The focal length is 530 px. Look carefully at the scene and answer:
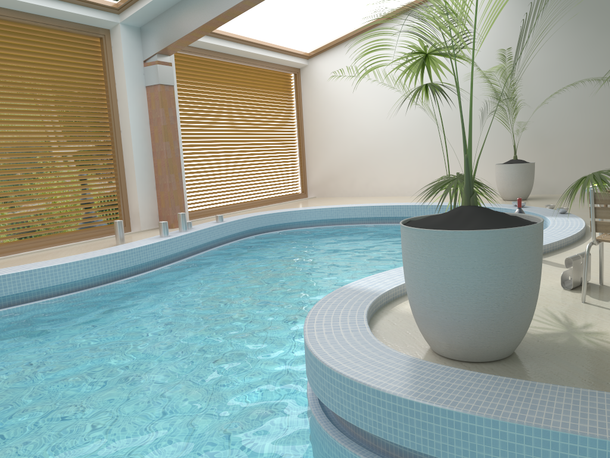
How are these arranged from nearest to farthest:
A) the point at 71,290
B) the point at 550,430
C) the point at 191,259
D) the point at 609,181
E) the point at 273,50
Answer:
1. the point at 550,430
2. the point at 71,290
3. the point at 191,259
4. the point at 609,181
5. the point at 273,50

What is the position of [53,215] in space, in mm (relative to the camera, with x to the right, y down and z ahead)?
(-3497, -186, 7340)

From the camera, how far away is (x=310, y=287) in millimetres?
5085

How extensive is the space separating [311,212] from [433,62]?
18.5 feet

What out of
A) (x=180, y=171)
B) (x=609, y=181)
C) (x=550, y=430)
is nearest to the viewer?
(x=550, y=430)

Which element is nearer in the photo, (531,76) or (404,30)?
(531,76)

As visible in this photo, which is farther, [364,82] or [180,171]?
[364,82]

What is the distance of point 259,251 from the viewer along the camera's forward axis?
7248 millimetres

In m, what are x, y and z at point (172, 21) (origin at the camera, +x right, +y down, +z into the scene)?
(-1.91, -2.99, 7.62)

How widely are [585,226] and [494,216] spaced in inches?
170

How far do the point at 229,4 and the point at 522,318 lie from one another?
20.1ft

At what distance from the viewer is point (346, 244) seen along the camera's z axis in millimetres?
7345

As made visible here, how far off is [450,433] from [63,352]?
287 cm

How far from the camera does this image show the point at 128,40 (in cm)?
778

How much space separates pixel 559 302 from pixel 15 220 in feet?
21.3

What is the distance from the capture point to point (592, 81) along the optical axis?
9.32 m

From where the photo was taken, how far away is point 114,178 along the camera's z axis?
26.8ft

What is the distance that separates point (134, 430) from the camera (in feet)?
8.37

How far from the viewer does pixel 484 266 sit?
89.0 inches

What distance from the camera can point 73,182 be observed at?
299 inches

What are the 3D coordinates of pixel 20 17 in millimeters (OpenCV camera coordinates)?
(-3569, -2649, 6628)

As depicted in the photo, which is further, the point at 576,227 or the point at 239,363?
the point at 576,227

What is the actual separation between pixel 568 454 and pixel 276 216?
7.47 metres
